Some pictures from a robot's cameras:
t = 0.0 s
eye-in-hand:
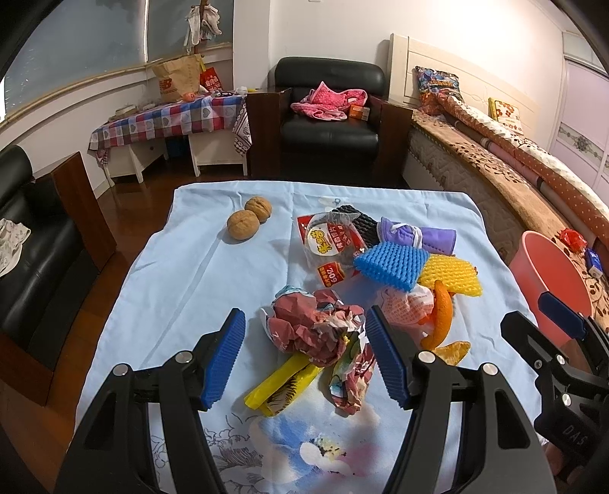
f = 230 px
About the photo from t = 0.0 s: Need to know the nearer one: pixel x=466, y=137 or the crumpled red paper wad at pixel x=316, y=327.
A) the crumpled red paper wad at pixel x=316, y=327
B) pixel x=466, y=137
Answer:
A
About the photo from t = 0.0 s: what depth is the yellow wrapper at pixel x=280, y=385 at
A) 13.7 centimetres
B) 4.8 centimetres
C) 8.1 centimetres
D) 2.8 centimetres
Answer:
A
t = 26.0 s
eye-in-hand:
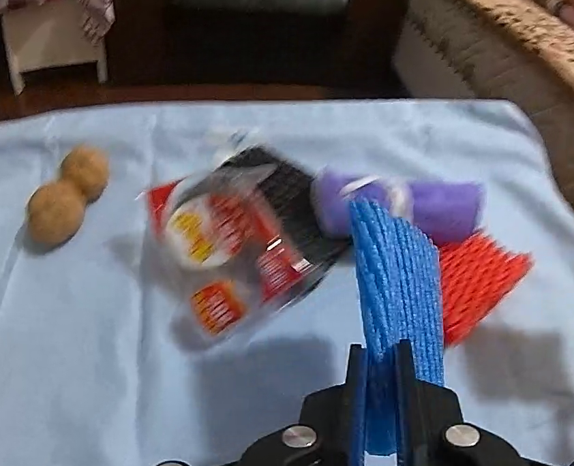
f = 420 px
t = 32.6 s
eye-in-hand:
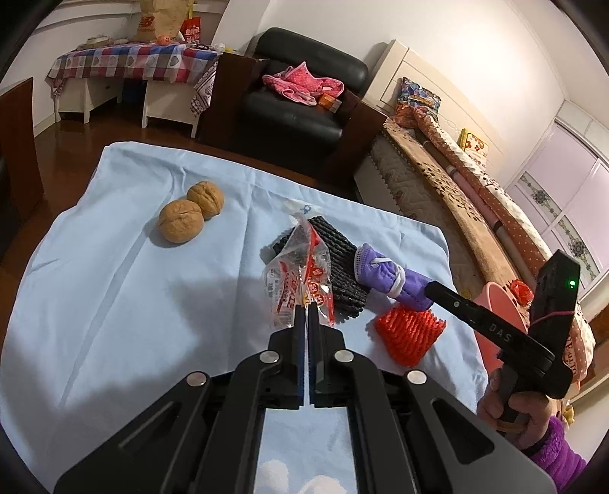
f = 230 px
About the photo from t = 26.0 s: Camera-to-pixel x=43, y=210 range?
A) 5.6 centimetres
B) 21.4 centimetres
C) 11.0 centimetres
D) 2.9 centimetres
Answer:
B
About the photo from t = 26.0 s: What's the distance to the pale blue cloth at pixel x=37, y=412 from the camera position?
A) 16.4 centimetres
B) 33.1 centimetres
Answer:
A
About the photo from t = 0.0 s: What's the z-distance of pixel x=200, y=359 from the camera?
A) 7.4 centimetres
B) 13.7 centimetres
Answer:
A
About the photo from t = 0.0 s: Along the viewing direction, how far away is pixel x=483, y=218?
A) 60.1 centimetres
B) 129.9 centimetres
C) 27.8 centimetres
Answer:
A
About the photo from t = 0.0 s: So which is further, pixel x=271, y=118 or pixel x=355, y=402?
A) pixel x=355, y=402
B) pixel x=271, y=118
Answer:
B
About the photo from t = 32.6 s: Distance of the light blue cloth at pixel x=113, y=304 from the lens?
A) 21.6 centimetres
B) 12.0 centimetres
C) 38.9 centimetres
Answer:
B
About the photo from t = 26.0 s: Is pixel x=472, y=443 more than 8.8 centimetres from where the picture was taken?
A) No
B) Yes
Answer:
A
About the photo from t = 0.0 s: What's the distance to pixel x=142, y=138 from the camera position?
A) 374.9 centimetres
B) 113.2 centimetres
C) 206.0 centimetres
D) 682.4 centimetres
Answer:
B
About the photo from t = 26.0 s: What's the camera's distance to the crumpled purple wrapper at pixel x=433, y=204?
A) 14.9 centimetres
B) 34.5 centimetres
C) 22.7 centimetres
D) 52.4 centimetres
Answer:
C
